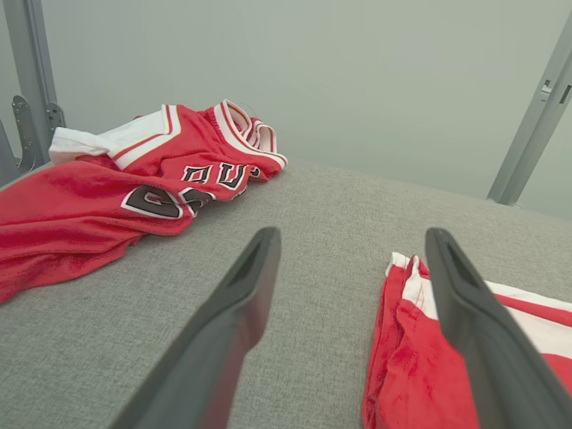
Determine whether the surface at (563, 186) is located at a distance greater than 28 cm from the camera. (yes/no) yes
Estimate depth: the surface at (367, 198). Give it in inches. about 15.6 in
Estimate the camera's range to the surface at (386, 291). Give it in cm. about 26.1 cm
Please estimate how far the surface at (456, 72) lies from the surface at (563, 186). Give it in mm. about 345 mm
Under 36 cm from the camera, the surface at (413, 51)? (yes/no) no
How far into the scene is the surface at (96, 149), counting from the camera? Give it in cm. about 32.2 cm
